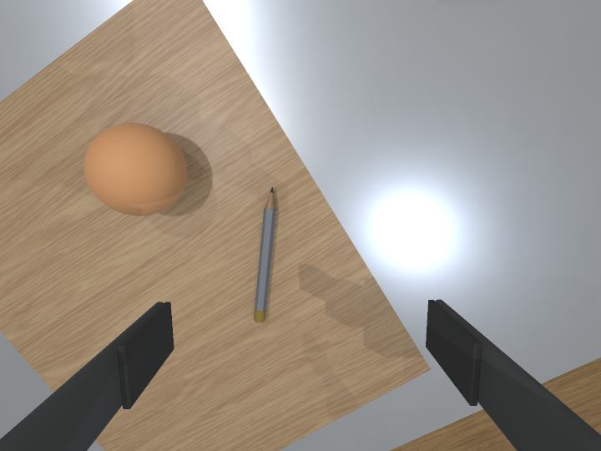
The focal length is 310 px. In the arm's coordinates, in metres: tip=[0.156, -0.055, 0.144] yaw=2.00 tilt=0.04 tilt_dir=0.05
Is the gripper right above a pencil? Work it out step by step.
Pencil: at (265, 259)
Going straight down, the gripper lands at: (301, 239)
Error right in the picture ≈ -0.032 m
Error up in the picture ≈ -0.015 m
Picture right, in the arm's axes = (cos(yaw), sin(yaw)) = (cos(2.00), sin(2.00)) = (-0.416, 0.909)
Picture up, in the arm's axes = (-sin(yaw), cos(yaw)) = (-0.909, -0.416)
Move = error right * picture right + error up * picture up = -0.032 * (-0.416, 0.909) + (-0.015) * (-0.909, -0.416) = (0.027, -0.023) m
Target = tip + move = (0.156, -0.055) + (0.027, -0.023) = (0.183, -0.078) m
Length of the move = sqrt(0.027^2 + (-0.023)^2) = 0.035 m
Lined up (within 0.02 m)? 0.035 >= 0.02, so no
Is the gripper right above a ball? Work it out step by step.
Ball: at (135, 169)
Going straight down, the gripper lands at: (301, 239)
Error right in the picture ≈ -0.106 m
Error up in the picture ≈ 0.062 m
Picture right, in the arm's axes = (cos(yaw), sin(yaw)) = (cos(2.00), sin(2.00)) = (-0.416, 0.909)
Picture up, in the arm's axes = (-sin(yaw), cos(yaw)) = (-0.909, -0.416)
Move = error right * picture right + error up * picture up = -0.106 * (-0.416, 0.909) + 0.062 * (-0.909, -0.416) = (-0.012, -0.122) m
Target = tip + move = (0.156, -0.055) + (-0.012, -0.122) = (0.144, -0.177) m
Length of the move = sqrt((-0.012)^2 + (-0.122)^2) = 0.123 m
Lined up (within 0.02 m)? 0.123 >= 0.02, so no
